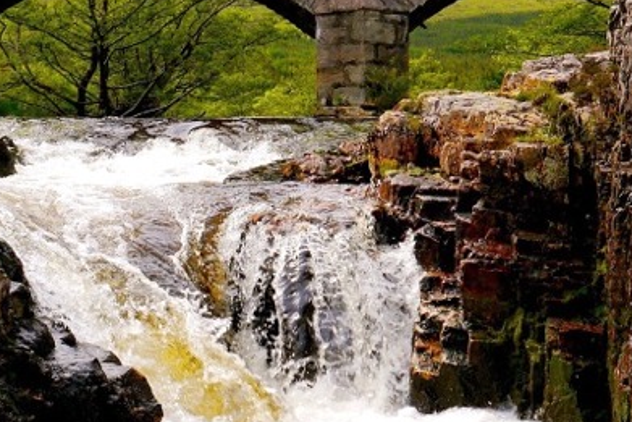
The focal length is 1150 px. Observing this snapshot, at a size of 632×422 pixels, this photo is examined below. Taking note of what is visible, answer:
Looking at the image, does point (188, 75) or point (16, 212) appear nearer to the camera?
point (16, 212)

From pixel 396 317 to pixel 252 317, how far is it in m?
1.06

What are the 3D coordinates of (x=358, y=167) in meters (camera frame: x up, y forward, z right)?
(0.43, 11.50, 0.42)

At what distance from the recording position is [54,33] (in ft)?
74.4

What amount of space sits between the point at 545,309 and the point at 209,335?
7.80 feet

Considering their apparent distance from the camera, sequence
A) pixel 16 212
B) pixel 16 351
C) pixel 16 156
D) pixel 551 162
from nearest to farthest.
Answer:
pixel 16 351 < pixel 551 162 < pixel 16 212 < pixel 16 156

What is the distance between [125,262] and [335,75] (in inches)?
290

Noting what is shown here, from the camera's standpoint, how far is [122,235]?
9360 millimetres

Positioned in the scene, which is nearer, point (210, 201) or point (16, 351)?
point (16, 351)

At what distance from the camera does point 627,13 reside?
24.0 feet

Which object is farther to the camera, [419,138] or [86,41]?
[86,41]

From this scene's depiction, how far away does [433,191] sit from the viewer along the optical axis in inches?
334

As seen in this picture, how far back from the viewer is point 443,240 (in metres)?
8.25

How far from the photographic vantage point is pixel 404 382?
25.9 ft

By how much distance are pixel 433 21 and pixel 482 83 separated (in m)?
21.7

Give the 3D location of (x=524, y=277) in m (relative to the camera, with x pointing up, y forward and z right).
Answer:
(-0.45, 7.77, 1.42)

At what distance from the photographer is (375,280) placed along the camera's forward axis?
330 inches

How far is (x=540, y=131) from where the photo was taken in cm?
823

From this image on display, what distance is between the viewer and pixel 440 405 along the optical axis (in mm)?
7688

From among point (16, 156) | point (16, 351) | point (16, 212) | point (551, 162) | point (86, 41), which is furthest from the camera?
point (86, 41)

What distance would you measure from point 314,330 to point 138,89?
640 inches

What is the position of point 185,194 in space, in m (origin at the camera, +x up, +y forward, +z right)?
(0.15, 10.67, -1.20)

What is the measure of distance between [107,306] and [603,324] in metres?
3.43
